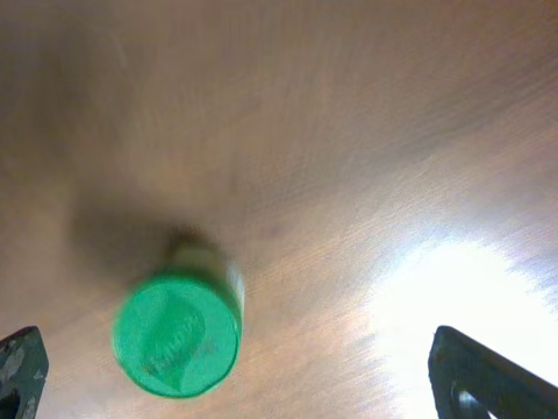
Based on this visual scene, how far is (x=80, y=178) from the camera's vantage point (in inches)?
9.77

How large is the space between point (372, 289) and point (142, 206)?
0.171 meters

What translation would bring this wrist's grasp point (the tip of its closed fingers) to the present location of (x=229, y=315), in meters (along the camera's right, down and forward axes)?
(-0.014, 0.017, 0.087)

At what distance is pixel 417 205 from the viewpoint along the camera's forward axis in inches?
10.51

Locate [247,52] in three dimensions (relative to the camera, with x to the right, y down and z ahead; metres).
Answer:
(-0.021, -0.102, 0.245)

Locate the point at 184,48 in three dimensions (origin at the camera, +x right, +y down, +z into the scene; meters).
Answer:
(-0.062, -0.106, 0.242)

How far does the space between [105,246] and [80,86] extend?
0.110 metres

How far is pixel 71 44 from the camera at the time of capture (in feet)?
0.774

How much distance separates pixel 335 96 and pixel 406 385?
21.3 cm

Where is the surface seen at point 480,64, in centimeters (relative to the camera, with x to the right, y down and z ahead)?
(13.0, -9.4, 25.7)

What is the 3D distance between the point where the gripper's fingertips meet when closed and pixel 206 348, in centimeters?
9.8

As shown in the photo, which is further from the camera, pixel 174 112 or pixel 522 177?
pixel 522 177

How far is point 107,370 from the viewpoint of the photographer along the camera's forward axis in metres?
0.268

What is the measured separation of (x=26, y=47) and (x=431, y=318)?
33.6cm

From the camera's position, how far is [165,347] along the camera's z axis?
0.181 m

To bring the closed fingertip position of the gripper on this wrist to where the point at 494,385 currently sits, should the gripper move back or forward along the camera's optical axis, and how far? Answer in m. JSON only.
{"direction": "back", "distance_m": 0.019}

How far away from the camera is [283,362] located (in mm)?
276

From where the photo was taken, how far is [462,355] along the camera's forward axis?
8.6 centimetres

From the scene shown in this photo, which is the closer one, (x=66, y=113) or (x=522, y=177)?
(x=66, y=113)

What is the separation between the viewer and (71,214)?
9.88 inches

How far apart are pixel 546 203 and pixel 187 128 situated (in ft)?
0.814

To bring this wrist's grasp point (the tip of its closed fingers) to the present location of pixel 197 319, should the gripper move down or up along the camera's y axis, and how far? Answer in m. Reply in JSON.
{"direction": "down", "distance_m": 0.019}

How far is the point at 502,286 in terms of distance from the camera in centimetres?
27.9

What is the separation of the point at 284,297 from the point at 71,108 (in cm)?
19.6
